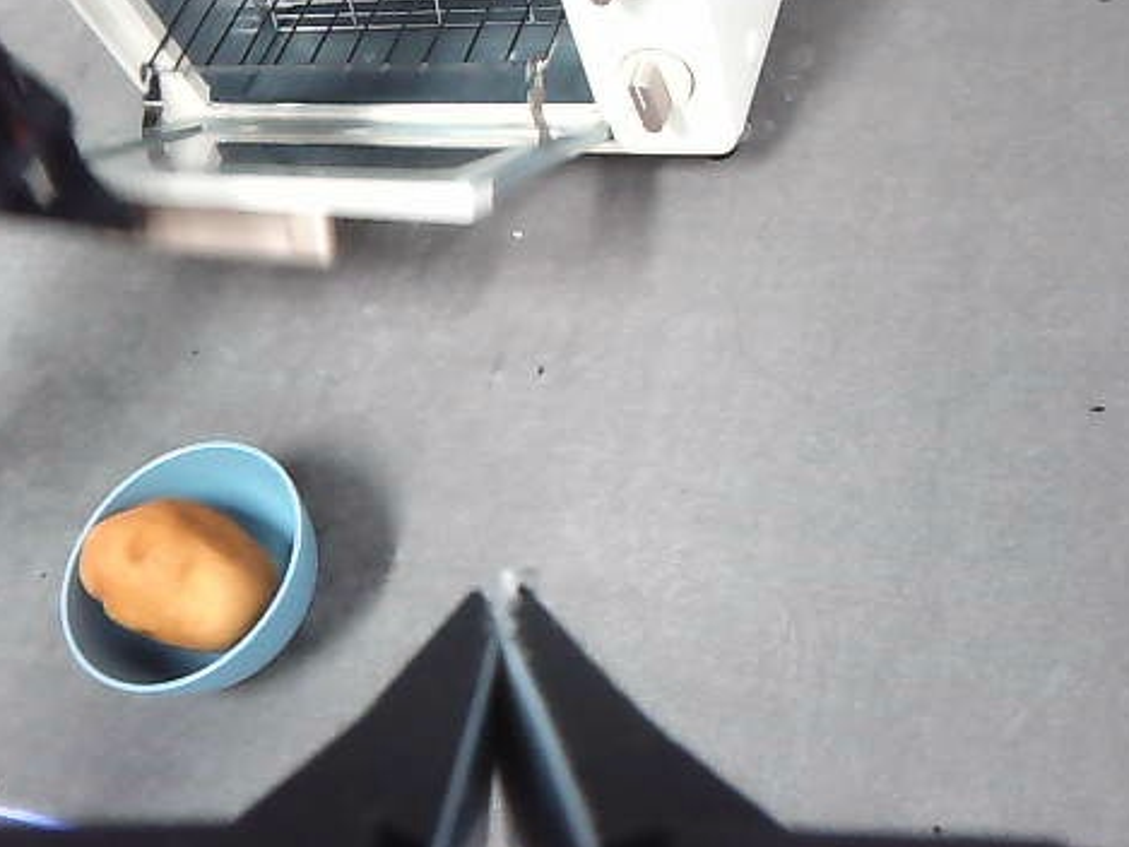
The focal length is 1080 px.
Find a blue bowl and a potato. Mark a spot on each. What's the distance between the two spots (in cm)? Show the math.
Blue bowl: at (229, 475), depth ≈ 53.0 cm
Potato: at (176, 571), depth ≈ 47.7 cm
Offset across the image ≈ 4.0 cm
Depth offset = 53.0 - 47.7 = 5.3 cm
Distance = sqrt(offset across the image^2 + depth offset^2) = sqrt(4.0^2 + 5.3^2) = 6.6 cm
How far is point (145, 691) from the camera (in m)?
0.45
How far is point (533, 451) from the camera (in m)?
0.53
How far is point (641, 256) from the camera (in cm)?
56.8
